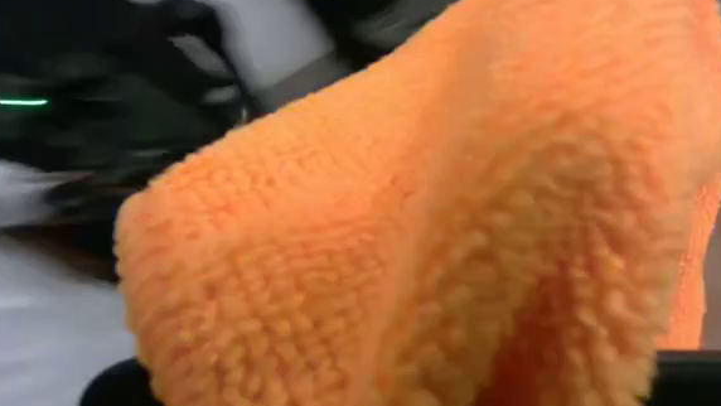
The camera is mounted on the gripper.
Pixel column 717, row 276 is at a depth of 16 inches.
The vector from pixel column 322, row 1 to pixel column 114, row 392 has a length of 27 inches.
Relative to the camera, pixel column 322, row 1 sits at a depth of 25 inches.
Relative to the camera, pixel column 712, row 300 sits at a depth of 16 inches.
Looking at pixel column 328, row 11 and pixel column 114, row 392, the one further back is pixel column 328, row 11.
